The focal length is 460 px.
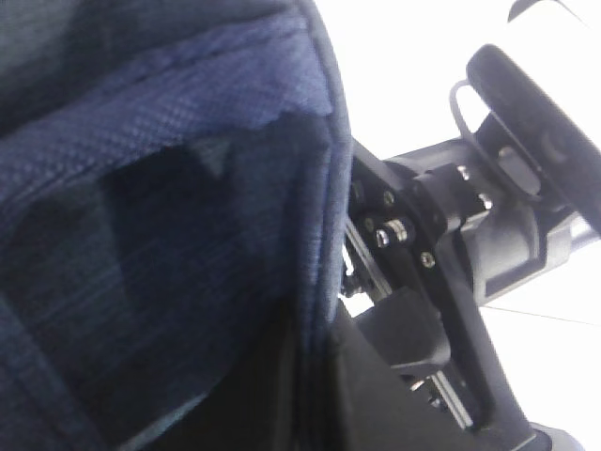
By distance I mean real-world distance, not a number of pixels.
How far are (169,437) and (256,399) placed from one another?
1.5 cm

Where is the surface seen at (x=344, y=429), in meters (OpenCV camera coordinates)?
(0.006, 0.031, 0.066)

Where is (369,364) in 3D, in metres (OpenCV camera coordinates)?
(0.013, 0.028, 0.085)

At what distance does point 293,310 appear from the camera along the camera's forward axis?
0.346ft

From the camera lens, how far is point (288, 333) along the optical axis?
96 mm

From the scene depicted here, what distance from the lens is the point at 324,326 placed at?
9.8 centimetres

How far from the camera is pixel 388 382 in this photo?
7.9cm

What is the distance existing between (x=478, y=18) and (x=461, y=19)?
2.01 inches

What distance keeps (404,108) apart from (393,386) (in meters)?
0.52

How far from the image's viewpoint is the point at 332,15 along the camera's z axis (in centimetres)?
46.9

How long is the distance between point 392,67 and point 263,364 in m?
0.51

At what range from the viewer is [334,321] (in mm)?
100

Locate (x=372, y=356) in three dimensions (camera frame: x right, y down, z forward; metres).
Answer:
(0.014, 0.028, 0.090)

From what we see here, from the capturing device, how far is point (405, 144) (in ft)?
1.85

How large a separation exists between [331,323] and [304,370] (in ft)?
0.04

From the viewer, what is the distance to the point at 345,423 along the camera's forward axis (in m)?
0.07

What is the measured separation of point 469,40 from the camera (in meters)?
0.66
